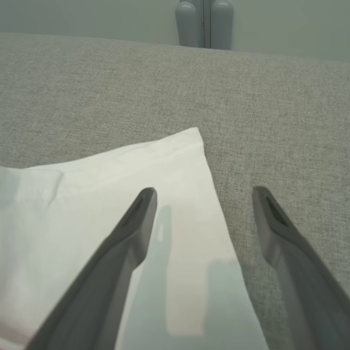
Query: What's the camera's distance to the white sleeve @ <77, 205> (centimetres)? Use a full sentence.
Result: The z-distance from the camera to the white sleeve @ <77, 205> is 11.8cm.
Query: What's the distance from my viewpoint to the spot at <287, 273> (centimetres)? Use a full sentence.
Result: The depth of the spot at <287, 273> is 7.0cm.
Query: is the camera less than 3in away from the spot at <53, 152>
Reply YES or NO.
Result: NO.
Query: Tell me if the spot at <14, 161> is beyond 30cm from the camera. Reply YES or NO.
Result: NO.
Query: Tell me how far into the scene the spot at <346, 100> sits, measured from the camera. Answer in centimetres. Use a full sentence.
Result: The distance from the camera to the spot at <346, 100> is 13.5cm.
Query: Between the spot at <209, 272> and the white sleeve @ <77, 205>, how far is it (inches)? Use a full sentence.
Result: The distance from the white sleeve @ <77, 205> to the spot at <209, 272> is 2.7in.
